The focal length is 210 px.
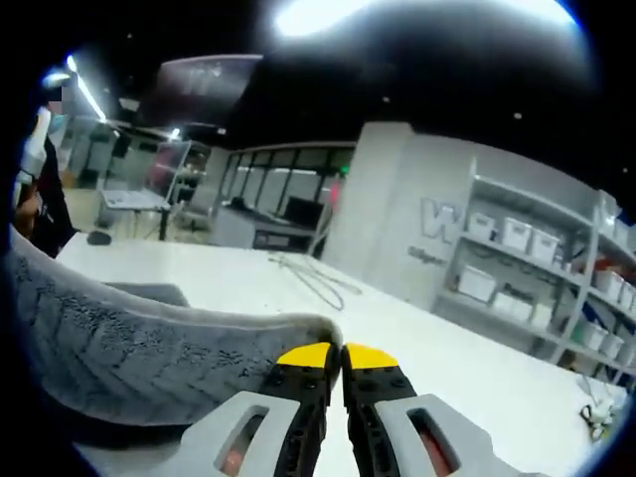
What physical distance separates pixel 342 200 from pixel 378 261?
969mm

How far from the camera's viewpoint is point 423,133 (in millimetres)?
2427

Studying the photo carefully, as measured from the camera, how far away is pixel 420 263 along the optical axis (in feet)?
7.863

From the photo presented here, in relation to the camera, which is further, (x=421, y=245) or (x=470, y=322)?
(x=421, y=245)

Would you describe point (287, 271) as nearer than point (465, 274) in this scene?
Yes

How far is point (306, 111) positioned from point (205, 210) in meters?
2.440

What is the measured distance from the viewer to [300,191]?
4.332 m

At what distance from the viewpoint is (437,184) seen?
2322 millimetres

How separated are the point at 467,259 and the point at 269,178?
15.228 ft

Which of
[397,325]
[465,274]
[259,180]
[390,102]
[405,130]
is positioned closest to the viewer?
[397,325]

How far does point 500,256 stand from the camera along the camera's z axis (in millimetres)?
1816

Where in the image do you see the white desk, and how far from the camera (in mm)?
[467,388], 312 mm

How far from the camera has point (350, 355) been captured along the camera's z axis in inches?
3.71

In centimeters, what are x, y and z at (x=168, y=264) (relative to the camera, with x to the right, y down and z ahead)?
(-45.9, 4.8, 46.7)

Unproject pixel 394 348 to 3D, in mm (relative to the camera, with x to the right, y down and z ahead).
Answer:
(152, 242, 452)

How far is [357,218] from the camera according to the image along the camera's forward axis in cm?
272.4

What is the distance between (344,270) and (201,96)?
249.7 centimetres

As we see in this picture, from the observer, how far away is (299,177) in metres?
4.386
